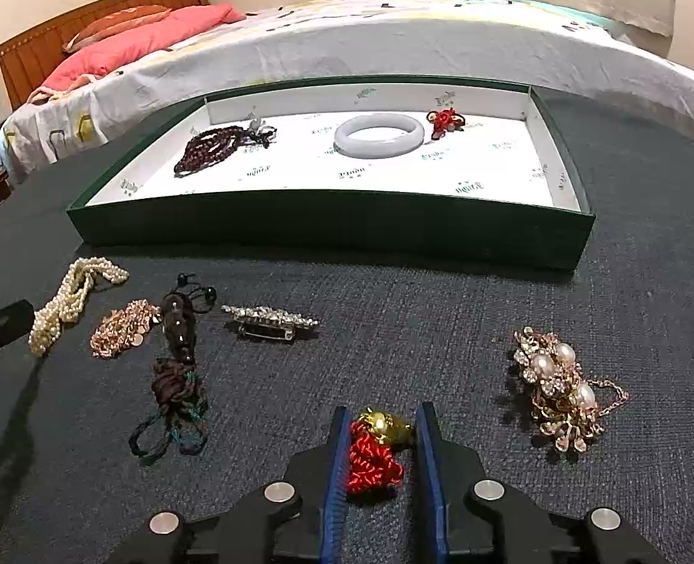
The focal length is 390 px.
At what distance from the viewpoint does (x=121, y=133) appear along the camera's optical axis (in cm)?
72.2

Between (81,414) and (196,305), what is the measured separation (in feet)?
0.266

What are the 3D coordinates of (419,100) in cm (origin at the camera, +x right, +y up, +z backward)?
(6.2, 16.6, -31.8)

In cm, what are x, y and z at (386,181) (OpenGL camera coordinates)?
(2.4, 6.4, -23.7)

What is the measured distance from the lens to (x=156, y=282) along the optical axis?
0.200 metres

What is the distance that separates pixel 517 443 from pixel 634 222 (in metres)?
0.176

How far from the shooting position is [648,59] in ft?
1.115

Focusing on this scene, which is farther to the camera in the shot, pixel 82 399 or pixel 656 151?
pixel 656 151

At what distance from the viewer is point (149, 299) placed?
19.0 centimetres

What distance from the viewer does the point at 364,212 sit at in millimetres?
171

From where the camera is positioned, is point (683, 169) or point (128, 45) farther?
point (128, 45)

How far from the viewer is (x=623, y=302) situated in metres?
0.148

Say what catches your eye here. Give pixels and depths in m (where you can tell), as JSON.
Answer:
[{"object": "small red knot ornament", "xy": [444, 120], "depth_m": 0.280}, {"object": "pearl necklace", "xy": [67, 302]}, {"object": "dark red bead bracelet", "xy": [211, 146]}, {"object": "dark braided cord pendant", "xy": [177, 380]}, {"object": "dark cloth-covered table", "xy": [693, 280], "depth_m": 0.151}, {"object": "rose-gold chain", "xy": [120, 327]}]

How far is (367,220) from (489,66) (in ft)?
1.390

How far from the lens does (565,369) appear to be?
0.116 meters

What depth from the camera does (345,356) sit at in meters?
0.149

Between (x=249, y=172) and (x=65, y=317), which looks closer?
(x=65, y=317)

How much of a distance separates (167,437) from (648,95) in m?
0.628
